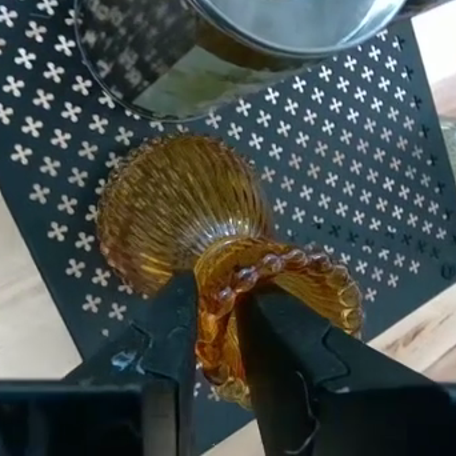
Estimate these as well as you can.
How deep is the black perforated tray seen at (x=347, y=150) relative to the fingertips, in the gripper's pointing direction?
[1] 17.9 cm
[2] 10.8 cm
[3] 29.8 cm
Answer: [2] 10.8 cm
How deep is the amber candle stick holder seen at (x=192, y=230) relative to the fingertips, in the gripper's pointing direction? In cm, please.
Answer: 1.7 cm
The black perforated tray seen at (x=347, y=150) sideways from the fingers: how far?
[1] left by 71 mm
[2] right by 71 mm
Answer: [2] right by 71 mm
